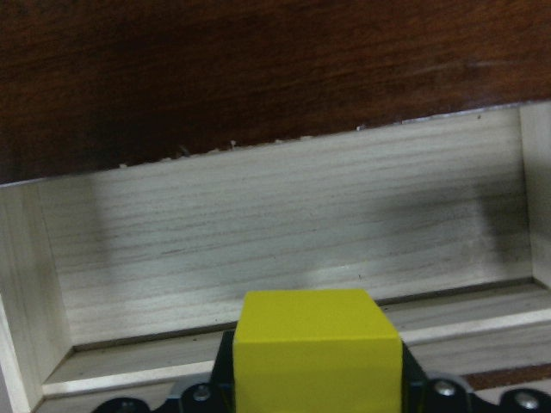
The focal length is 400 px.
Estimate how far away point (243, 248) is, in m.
0.255
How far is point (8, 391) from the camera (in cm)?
21.5
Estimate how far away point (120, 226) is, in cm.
25.3
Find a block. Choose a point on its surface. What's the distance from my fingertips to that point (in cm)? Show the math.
Where the fingertips would meet: pixel (308, 350), depth ≈ 16.0 cm
Block: pixel (320, 352), depth ≈ 12.9 cm
Ahead = object depth − fingertip depth = 12.9 − 16.0 = -3.1 cm
Right of the fingertips ≈ 0.2 cm
Down from the fingertips ≈ -1.1 cm
Straight-line distance = √(ahead² + right² + down²) = √((-3.1)² + 0.2² + (-1.1)²) = 3.3 cm
